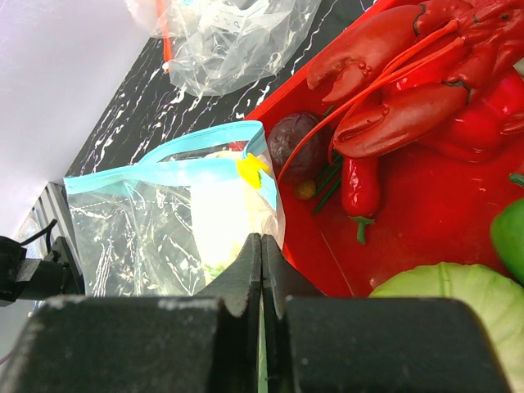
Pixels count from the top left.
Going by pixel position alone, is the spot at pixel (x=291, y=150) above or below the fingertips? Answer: above
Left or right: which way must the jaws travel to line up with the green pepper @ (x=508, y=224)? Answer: right
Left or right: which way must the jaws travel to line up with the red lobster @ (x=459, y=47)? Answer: right
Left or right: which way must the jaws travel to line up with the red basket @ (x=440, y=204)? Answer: right
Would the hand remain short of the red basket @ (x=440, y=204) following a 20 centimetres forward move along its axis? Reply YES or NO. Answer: NO
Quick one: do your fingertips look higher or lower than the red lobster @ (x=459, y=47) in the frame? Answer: lower
